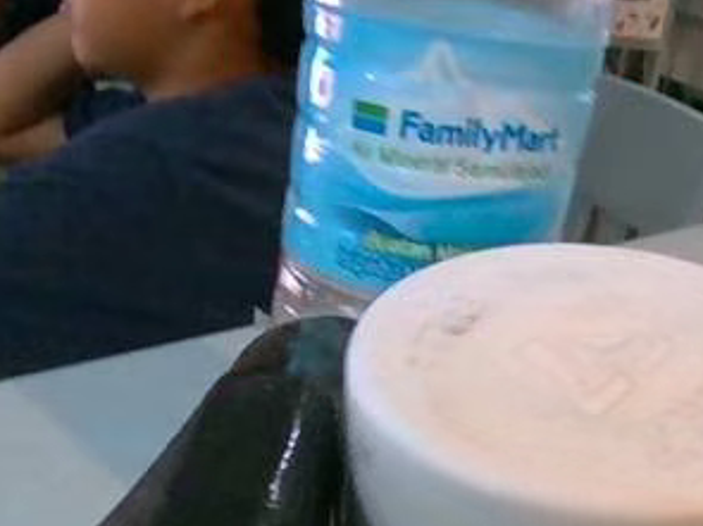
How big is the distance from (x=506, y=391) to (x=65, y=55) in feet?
2.690

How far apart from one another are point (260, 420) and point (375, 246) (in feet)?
0.366

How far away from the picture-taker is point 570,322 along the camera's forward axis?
75 mm

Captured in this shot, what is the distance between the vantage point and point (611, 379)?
6.8 cm

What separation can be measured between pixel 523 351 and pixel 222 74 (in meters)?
0.655

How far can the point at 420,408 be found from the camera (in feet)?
0.216

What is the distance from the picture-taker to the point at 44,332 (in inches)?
23.16

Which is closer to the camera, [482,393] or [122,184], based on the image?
[482,393]

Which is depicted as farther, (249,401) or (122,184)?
(122,184)

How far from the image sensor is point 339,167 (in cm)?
18.1

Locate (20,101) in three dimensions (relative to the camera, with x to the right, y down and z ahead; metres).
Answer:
(-0.270, -0.133, 0.845)

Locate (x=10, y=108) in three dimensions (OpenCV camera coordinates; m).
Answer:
(-0.278, -0.127, 0.848)

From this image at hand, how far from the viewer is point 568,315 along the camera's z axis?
0.250 feet

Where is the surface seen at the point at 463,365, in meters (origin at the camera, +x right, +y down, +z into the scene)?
(0.008, 0.008, 0.071)

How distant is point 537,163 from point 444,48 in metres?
0.027

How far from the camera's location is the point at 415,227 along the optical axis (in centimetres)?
17.6

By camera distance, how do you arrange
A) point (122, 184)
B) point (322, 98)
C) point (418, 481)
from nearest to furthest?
point (418, 481) → point (322, 98) → point (122, 184)

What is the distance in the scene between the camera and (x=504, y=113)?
17.0cm

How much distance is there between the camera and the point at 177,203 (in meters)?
0.607

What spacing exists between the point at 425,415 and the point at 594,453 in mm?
12

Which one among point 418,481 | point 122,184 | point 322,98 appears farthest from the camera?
point 122,184

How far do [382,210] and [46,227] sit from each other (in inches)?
17.62
